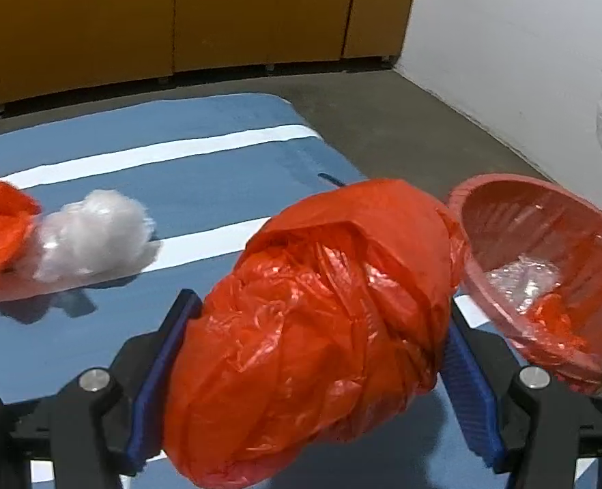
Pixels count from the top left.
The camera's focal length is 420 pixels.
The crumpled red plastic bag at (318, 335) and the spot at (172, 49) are 65.4 inches apart.
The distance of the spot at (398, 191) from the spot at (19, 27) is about 63.3 inches.
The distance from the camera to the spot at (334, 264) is 3.8 inches.
